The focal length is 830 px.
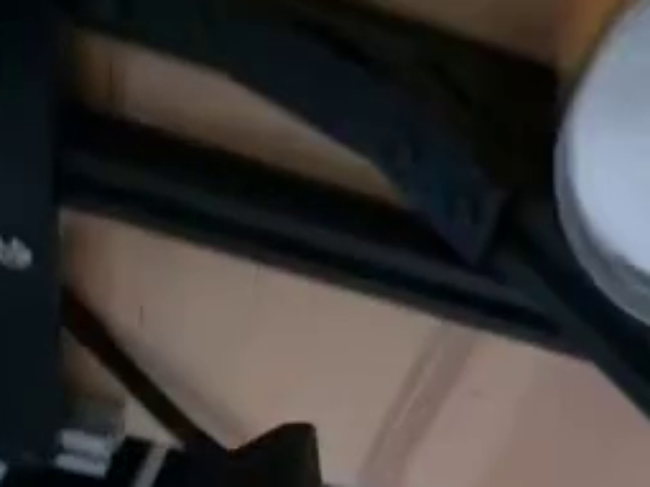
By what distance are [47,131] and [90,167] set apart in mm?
26

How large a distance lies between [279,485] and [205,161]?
0.605 ft

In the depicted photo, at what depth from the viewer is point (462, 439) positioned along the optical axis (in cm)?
32.7

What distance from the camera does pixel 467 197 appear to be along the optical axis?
0.19m

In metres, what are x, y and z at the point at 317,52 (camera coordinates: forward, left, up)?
(0.207, 0.001, 0.045)

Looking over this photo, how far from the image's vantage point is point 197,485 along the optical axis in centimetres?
8.6

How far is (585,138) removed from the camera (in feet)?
0.43

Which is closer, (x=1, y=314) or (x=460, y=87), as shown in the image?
(x=460, y=87)

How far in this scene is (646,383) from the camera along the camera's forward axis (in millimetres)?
163

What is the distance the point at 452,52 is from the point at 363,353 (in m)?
0.13

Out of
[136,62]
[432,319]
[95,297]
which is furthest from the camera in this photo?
[95,297]

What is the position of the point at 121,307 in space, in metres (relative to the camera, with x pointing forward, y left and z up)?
(0.318, 0.070, -0.024)

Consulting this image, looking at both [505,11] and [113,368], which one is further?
[113,368]

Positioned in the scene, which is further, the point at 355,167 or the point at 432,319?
the point at 432,319

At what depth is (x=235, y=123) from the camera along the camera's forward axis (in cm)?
26.3

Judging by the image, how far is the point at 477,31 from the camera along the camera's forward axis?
0.734 ft

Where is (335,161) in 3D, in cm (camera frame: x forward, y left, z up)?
(26.1, -0.4, 2.4)

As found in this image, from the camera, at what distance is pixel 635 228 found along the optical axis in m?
0.14

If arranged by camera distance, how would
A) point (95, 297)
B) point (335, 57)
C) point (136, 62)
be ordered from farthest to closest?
point (95, 297) > point (136, 62) > point (335, 57)

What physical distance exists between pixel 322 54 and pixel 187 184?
74 mm

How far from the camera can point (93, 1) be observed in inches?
8.68

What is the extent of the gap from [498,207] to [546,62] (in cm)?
6.5
